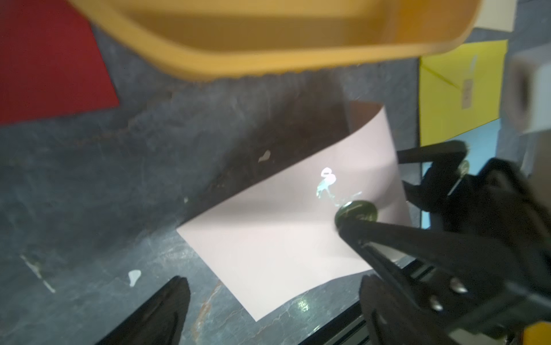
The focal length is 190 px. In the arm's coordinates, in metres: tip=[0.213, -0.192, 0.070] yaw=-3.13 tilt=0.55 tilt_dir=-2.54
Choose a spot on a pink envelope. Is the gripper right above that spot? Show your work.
Pink envelope: at (267, 245)
Where the gripper would land: (244, 241)
Offset right in the picture ~ 0.016 m
Offset up in the picture ~ -0.005 m
Picture right, in the arm's axes = (cos(yaw), sin(yaw)) = (cos(-3.13), sin(-3.13)) = (-1.000, -0.012)
Picture up, in the arm's axes = (-sin(yaw), cos(yaw)) = (0.012, -1.000)
Move = offset right * picture right + offset up * picture up = 0.016 * (-1.000, -0.012) + (-0.005) * (0.012, -1.000) = (-0.016, 0.005) m
New position = tip + move = (0.213, -0.192) + (-0.016, 0.005) = (0.197, -0.187) m
Length of the move = sqrt((-0.016)**2 + 0.005**2) = 0.017 m
Lined up (within 0.02 m)? 0.017 < 0.02, so yes
